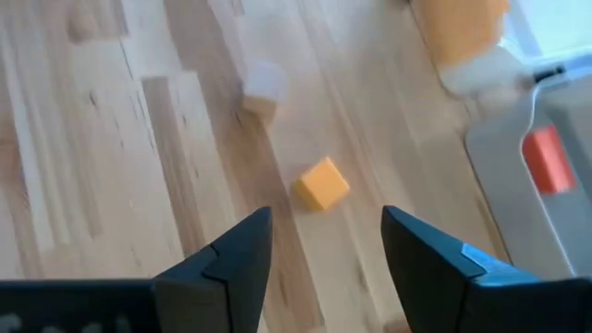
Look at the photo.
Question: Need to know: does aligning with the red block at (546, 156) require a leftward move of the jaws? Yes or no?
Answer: No.

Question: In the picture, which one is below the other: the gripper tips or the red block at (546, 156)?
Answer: The gripper tips.

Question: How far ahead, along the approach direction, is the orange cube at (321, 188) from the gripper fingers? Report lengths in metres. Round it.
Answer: ~0.11 metres.

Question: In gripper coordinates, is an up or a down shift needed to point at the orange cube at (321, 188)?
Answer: Down.

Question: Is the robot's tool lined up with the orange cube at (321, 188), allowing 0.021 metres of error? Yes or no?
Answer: No.

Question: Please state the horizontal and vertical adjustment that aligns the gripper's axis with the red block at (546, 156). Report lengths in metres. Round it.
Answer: Right 0.22 metres, down 0.03 metres.

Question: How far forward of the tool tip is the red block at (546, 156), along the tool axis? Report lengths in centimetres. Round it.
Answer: ~17 centimetres.

